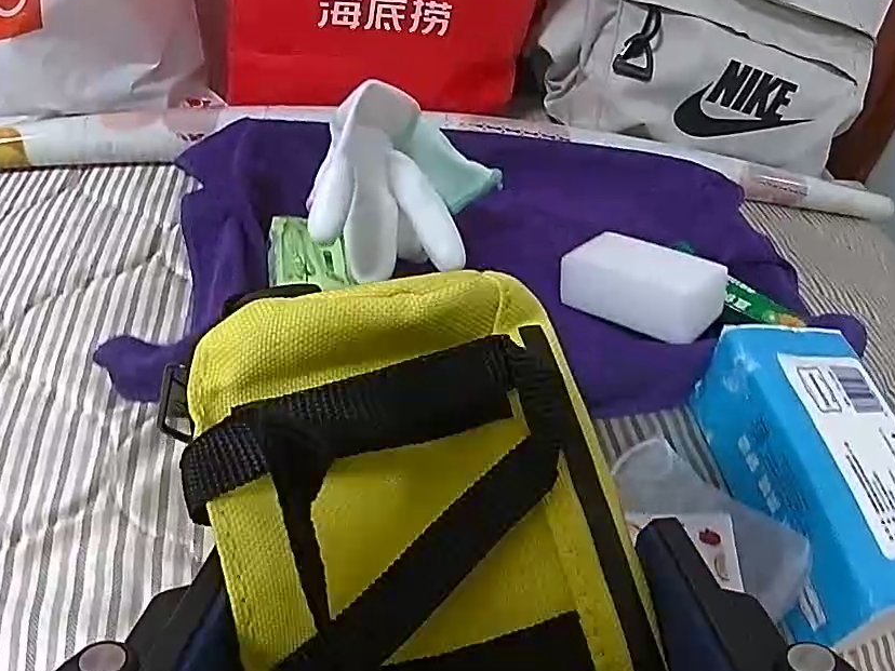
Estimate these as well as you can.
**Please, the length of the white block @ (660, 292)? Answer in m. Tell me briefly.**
Measured end to end, the white block @ (660, 292) is approximately 0.092 m.

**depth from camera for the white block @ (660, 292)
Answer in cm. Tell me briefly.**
The estimated depth of the white block @ (660, 292) from the camera is 32.8 cm.

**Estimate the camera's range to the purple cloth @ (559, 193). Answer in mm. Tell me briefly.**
Looking through the camera, the purple cloth @ (559, 193) is about 453 mm away.

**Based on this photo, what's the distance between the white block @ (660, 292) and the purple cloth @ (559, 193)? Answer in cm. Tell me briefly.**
Measured in 3D, the distance from the white block @ (660, 292) to the purple cloth @ (559, 193) is 15.3 cm.

